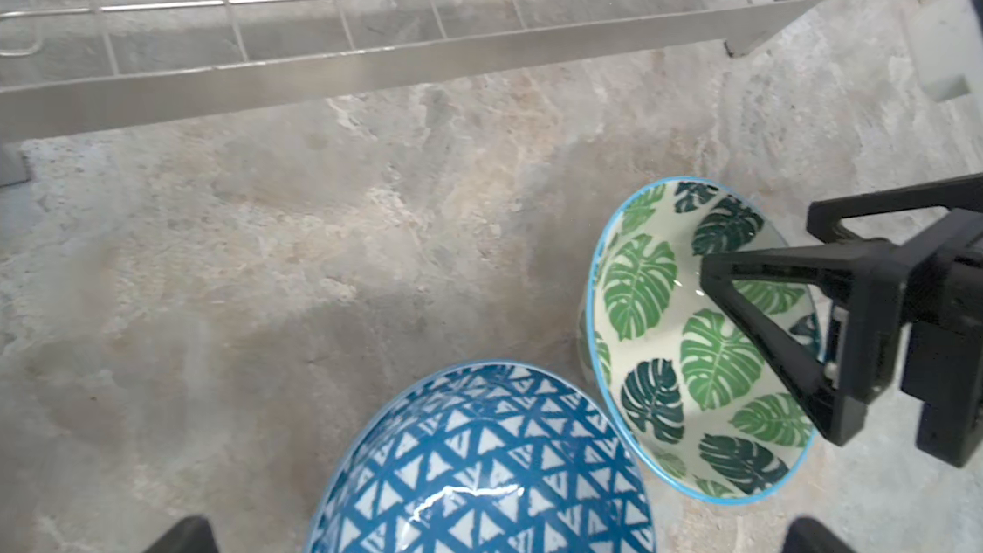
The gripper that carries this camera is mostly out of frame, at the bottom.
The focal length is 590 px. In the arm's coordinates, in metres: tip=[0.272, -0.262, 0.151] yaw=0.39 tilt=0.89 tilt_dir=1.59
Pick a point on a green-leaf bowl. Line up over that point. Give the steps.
Green-leaf bowl: at (707, 414)
Spot straight below the gripper: (358, 493)
Error right in the image ≈ 0.160 m
Error up in the image ≈ 0.023 m
Image right, in the arm's axes = (cos(yaw), sin(yaw)) = (cos(0.39), sin(0.39)) = (0.925, 0.380)
Image up, in the arm's axes = (-sin(yaw), cos(yaw)) = (-0.380, 0.925)
Move = error right · image right + error up · image up = 0.160 · (0.925, 0.380) + 0.023 · (-0.380, 0.925) = (0.139, 0.082) m
Target = tip + move = (0.272, -0.262) + (0.139, 0.082) = (0.411, -0.180) m
Distance to move = √(0.139² + 0.082²) = 0.161 m
Lined up to begin with (within 0.02 m)? 0.161 ≥ 0.02, so no
